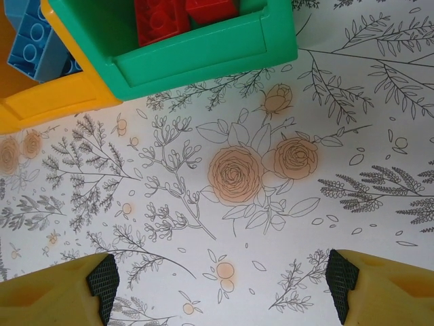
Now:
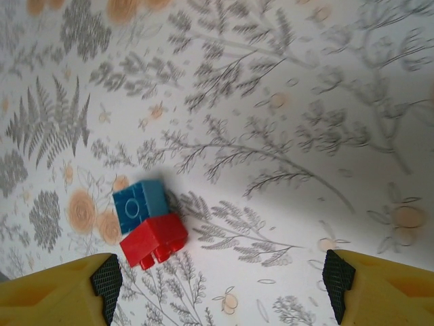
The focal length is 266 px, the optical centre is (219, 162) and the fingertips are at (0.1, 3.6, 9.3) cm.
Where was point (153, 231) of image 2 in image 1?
out of view
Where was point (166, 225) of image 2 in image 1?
out of view
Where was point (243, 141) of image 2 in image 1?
[115, 245]
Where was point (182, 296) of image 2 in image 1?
out of view
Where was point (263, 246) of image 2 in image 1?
[151, 324]
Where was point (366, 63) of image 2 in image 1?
[168, 169]
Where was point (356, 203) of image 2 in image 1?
[194, 270]
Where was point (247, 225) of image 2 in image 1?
[137, 310]
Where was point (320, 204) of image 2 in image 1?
[174, 278]
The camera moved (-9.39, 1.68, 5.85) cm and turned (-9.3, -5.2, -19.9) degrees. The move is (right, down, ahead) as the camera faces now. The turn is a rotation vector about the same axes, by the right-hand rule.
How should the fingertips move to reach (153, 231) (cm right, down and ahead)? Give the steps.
In image 1: out of view, so can't triangulate
Depth ~ 16.8 cm
Right of the camera = (x - centre x) * depth / focal length = (153 - 219) * 16.8 / 266 = -4.2 cm
Down from the camera = (y - centre y) * depth / focal length = (231 - 162) * 16.8 / 266 = 4.4 cm
Offset = (right, down, depth) - fingertips = (-4.2, 4.4, 16.8) - (0.1, 3.6, 9.3) = (-4.3, 0.8, 7.5) cm
Between the fingers? no
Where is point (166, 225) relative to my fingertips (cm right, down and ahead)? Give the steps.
In image 1: out of view, so can't triangulate
Depth ~ 17.9 cm
Right of the camera = (x - centre x) * depth / focal length = (166 - 219) * 17.9 / 266 = -3.6 cm
Down from the camera = (y - centre y) * depth / focal length = (225 - 162) * 17.9 / 266 = 4.2 cm
Offset = (right, down, depth) - fingertips = (-3.6, 4.2, 17.9) - (0.1, 3.6, 9.3) = (-3.7, 0.6, 8.6) cm
Between the fingers? no
